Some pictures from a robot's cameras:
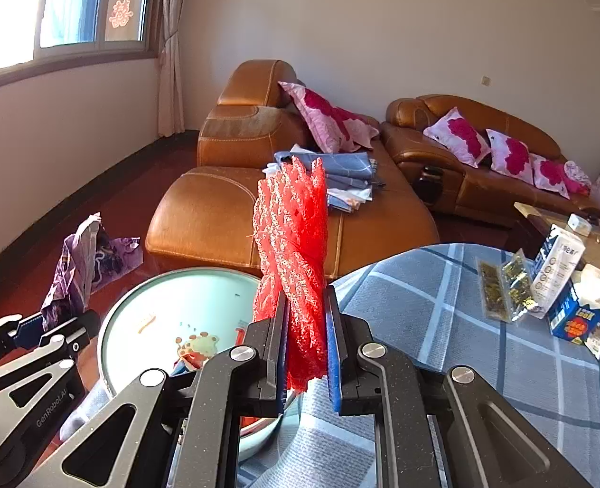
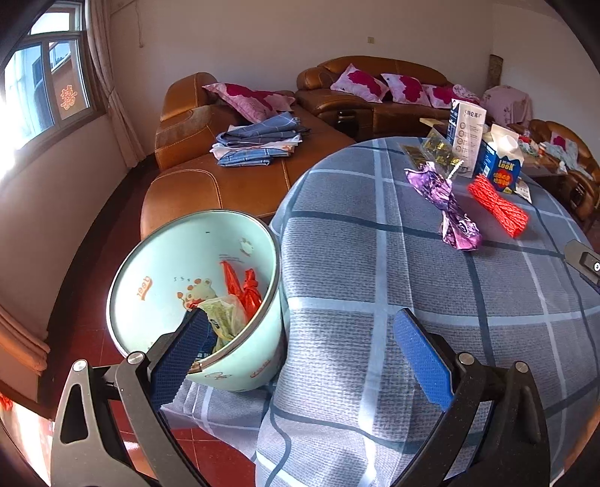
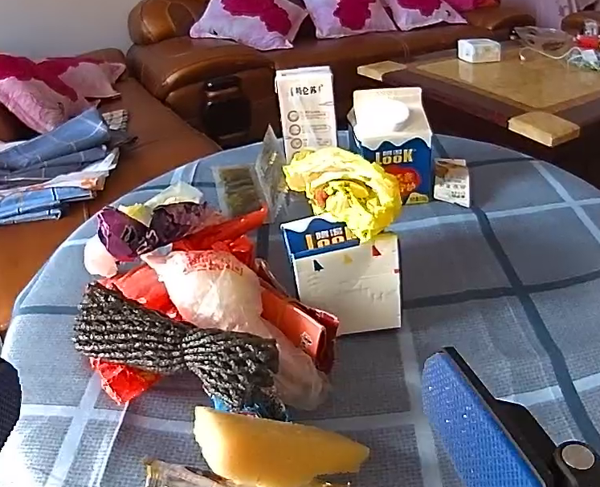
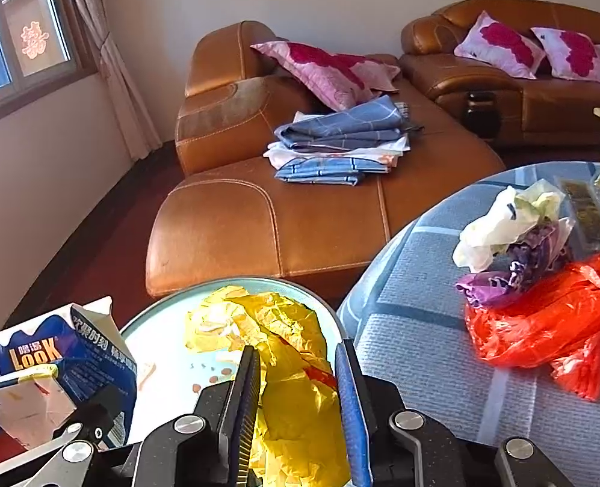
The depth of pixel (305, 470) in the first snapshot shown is 6.8 inches.
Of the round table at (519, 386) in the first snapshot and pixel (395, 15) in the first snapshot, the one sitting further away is pixel (395, 15) in the first snapshot.
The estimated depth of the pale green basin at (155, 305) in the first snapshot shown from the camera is 13.1 inches.
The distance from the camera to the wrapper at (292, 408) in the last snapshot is 4.4 inches.
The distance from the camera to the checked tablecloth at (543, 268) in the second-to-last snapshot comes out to 15.4 inches.
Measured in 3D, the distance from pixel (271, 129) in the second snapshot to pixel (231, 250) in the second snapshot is 31.1 inches.
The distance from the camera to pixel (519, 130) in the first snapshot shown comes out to 79.1 inches.
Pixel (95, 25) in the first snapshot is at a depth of 43.8 inches.
